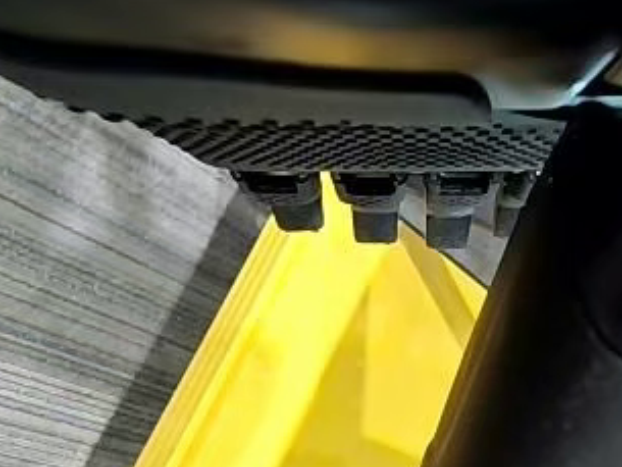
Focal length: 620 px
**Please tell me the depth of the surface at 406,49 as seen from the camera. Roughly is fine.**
6 centimetres

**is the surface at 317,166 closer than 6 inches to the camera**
yes

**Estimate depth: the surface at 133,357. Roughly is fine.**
63 centimetres

